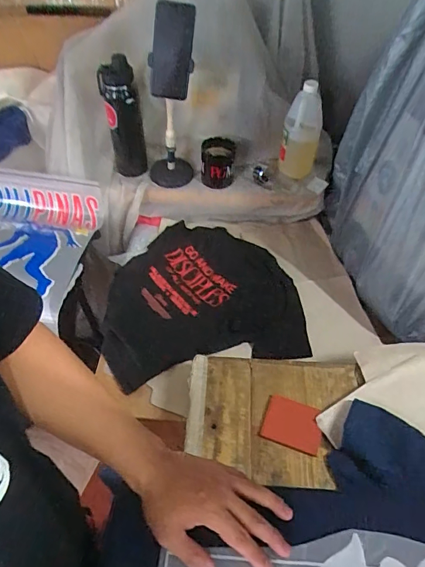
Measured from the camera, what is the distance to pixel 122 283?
1135 mm

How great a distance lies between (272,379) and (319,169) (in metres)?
0.678

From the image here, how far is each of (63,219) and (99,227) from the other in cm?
9.6

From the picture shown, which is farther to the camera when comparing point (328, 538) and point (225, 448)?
point (225, 448)

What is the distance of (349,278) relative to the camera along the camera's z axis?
1006 mm

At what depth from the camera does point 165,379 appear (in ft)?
2.752

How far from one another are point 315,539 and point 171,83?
2.652 feet

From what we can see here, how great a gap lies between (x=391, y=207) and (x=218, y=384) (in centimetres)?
47.5

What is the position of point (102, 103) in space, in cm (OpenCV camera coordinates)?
(-25.7, -42.1, 98.1)

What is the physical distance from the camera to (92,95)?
3.242 ft

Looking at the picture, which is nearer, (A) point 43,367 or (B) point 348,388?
(A) point 43,367

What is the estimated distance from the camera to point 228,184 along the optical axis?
43.68 inches

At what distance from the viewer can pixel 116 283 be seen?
1143 millimetres

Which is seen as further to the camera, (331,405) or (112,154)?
(112,154)

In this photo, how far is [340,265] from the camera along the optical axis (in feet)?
3.415

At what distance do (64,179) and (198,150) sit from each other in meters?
0.351

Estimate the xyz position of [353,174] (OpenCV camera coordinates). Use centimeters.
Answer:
(33.0, -25.3, 97.8)

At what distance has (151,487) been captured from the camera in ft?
1.442

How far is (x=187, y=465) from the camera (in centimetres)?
47.2

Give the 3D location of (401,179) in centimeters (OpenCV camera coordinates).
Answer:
(36.4, -20.0, 80.9)

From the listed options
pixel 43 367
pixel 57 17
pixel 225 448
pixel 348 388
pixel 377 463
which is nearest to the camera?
pixel 43 367

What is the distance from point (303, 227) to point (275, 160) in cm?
20.6

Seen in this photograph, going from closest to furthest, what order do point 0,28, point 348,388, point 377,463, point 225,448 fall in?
point 377,463, point 225,448, point 348,388, point 0,28
